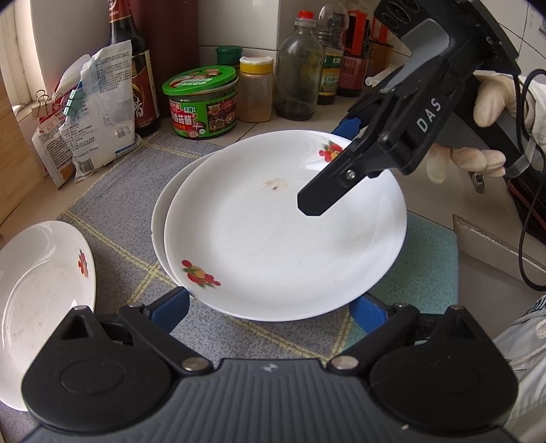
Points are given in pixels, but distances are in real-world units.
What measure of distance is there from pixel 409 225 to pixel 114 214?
311 millimetres

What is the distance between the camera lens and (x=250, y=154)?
22.3 cm

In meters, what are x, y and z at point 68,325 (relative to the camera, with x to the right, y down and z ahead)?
(-0.073, 0.035, 0.066)

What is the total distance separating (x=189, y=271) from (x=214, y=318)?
45 millimetres

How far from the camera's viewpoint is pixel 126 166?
28.1cm

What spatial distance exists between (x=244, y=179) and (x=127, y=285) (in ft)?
0.448

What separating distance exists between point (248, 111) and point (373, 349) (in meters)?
0.357

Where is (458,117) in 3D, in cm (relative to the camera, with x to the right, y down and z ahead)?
(13.2, -7.9, 13.0)

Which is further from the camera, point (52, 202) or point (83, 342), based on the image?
point (52, 202)

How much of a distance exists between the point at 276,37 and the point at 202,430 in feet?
1.379

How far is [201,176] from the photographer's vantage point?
205mm

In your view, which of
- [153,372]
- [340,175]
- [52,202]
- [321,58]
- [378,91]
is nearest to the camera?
[153,372]

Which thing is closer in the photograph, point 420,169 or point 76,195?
point 76,195

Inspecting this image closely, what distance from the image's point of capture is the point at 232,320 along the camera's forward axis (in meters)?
0.175

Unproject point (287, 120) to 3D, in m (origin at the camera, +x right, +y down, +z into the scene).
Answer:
(0.026, -0.170, 0.371)

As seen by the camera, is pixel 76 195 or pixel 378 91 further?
pixel 76 195

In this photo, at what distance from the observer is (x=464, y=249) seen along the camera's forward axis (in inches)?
11.14

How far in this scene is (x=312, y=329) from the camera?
17.3 centimetres

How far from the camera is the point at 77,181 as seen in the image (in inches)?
10.54

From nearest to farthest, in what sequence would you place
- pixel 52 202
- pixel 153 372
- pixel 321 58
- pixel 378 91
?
pixel 153 372, pixel 378 91, pixel 52 202, pixel 321 58

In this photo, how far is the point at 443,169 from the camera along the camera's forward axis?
0.527ft

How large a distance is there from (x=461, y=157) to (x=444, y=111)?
88mm

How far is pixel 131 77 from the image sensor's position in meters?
0.246
